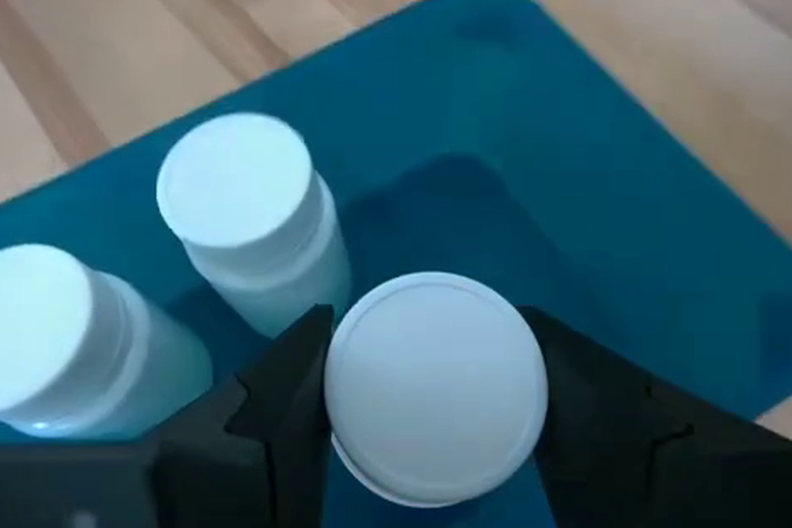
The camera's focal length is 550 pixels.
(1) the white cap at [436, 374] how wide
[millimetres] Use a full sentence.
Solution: The real-world width of the white cap at [436, 374] is close to 33 mm.
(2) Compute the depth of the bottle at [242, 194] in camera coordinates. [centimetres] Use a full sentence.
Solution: The camera is separated from the bottle at [242, 194] by 12.0 cm.
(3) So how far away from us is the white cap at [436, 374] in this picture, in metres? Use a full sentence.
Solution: The distance between the lens and the white cap at [436, 374] is 0.083 m.
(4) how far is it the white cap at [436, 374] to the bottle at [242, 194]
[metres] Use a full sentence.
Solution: The estimated distance from the bottle at [242, 194] to the white cap at [436, 374] is 0.062 m.
